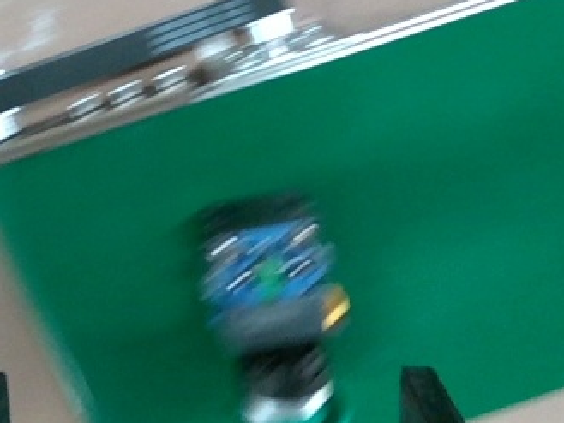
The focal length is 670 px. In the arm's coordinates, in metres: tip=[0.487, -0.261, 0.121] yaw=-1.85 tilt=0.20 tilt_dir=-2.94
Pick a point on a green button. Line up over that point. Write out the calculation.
Green button: pixel (271, 315)
Where the gripper would land: (202, 280)
Gap right in the picture: about 0.022 m
Gap up in the picture: about -0.011 m
Picture right, in the arm's axes = (cos(yaw), sin(yaw)) = (cos(-1.85), sin(-1.85)) = (-0.276, -0.961)
Picture up, in the arm's axes = (-sin(yaw), cos(yaw)) = (0.961, -0.276)
Move = gap right * picture right + gap up * picture up = 0.022 * (-0.276, -0.961) + (-0.011) * (0.961, -0.276) = (-0.017, -0.018) m
Goal = tip + move = (0.487, -0.261) + (-0.017, -0.018) = (0.470, -0.279) m
Distance to move = sqrt((-0.017)^2 + (-0.018)^2) = 0.025 m
Already lined up (within 0.02 m)? 0.025 >= 0.02, so no
